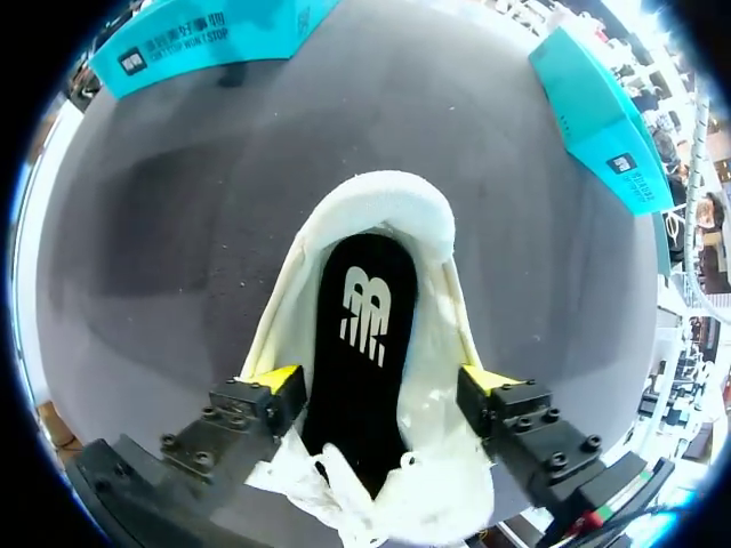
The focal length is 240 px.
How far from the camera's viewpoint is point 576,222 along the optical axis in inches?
9.82

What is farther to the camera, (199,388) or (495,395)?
(199,388)

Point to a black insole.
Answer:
(360, 364)

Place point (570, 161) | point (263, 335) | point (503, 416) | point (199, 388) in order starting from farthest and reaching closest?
1. point (570, 161)
2. point (199, 388)
3. point (263, 335)
4. point (503, 416)

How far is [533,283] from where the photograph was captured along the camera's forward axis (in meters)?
0.223

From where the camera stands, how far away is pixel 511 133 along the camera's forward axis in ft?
0.754

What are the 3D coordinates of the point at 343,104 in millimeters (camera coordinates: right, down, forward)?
(-38, -173, 187)

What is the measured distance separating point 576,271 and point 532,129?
0.207 meters

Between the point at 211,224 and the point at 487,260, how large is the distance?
9.73 inches

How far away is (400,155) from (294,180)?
9.6 centimetres

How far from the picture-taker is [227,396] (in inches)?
2.60

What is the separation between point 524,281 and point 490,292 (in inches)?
1.96

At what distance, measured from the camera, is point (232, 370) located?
6.28 inches

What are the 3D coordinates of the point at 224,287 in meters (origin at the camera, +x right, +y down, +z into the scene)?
(-0.125, 0.005, 0.162)

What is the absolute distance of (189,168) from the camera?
0.154 metres

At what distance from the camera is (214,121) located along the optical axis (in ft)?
0.519

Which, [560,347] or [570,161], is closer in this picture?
[560,347]

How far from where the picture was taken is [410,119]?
201 mm
